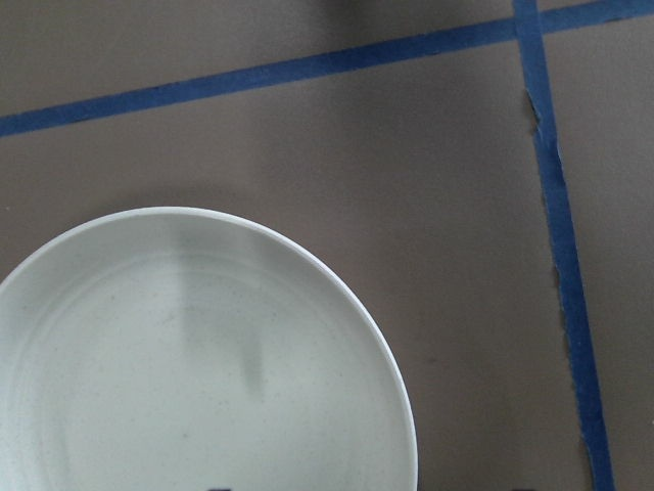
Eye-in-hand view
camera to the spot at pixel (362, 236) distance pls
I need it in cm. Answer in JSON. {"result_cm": 21.4}
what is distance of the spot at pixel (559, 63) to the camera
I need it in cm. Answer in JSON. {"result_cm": 20.4}
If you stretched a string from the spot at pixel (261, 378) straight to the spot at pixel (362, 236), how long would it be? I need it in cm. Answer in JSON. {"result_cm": 7.9}
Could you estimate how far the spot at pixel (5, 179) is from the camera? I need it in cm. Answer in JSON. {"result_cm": 23.3}
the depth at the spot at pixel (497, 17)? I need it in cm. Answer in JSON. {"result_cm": 20.7}
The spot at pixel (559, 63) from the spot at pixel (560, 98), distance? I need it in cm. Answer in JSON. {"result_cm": 1.5}
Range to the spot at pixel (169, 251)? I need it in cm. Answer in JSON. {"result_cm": 21.2}
